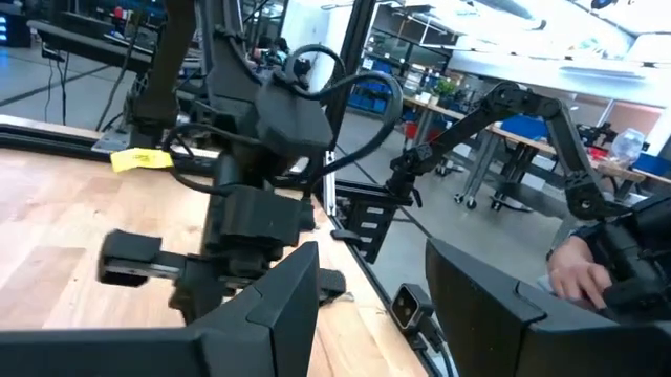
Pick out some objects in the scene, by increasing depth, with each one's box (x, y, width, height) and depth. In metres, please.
wooden workbench: [0, 149, 427, 228], 0.454 m
wooden workbench: [488, 124, 177, 59], 3.127 m
clear plastic bag: [608, 129, 37, 40], 3.239 m
red object: [588, 147, 20, 13], 3.319 m
green potted plant: [435, 80, 21, 24], 5.184 m

